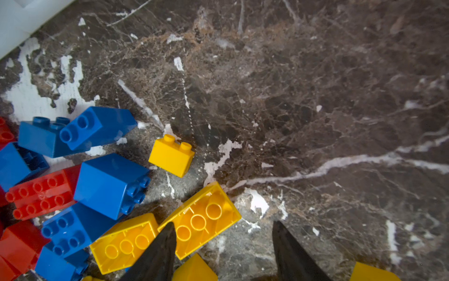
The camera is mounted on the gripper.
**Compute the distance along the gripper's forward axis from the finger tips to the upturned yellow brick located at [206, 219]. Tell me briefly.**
1.1 inches in the pointing direction.

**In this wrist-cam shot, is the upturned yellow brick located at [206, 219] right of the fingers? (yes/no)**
No.

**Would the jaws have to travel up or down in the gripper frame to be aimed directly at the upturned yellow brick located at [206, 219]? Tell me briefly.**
Go down.

